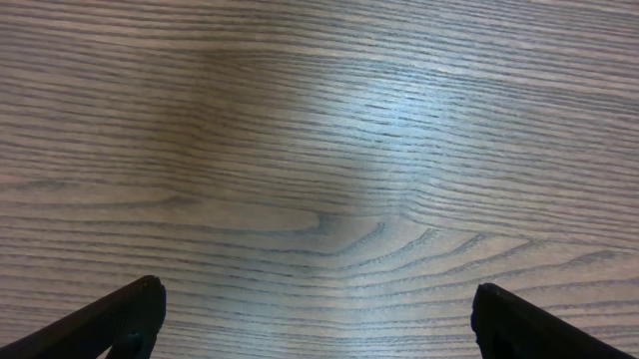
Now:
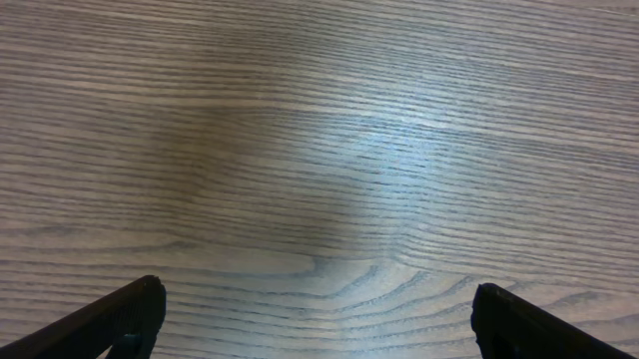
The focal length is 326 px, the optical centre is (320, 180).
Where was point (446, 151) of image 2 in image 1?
[462, 99]
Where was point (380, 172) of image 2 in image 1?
[390, 122]
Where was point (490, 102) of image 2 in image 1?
[513, 44]
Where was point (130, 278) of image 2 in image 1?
[127, 236]
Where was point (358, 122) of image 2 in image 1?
[367, 67]
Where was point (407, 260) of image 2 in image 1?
[417, 217]
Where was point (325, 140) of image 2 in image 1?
[331, 87]
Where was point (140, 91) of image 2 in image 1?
[128, 32]
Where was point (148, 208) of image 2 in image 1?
[143, 162]
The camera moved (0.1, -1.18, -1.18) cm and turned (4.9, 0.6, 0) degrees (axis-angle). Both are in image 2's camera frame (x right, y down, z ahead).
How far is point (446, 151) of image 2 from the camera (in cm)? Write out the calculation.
In image 1: (462, 99)
Lens distortion: small
Corrected for the turn = (462, 99) rotated by (-4.9, -0.6, 0) degrees = (456, 128)
Parallax in y = 128 - 151 = -23 px
Pixels from centre = 128 - 180 = -52 px
Depth = (focal length * move down - pixels from centre * move ahead) / parallax = (326 * (-1.18) - (-52) * (-1.18)) / (-23) = (-384.68 - 61.36) / (-23) = -446.04 / (-23) = 19.4 cm
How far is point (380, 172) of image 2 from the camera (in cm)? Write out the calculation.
In image 1: (390, 122)
Lens distortion: small
Corrected for the turn = (390, 122) rotated by (-4.9, -0.6, 0) degrees = (386, 150)
Parallax in y = 150 - 172 = -22 px
Pixels from centre = 150 - 180 = -30 px
Depth = (focal length * move down - pixels from centre * move ahead) / parallax = (326 * (-1.18) - (-30) * (-1.18)) / (-22) = (-384.68 - 35.4) / (-22) = -420.08 / (-22) = 19.1 cm
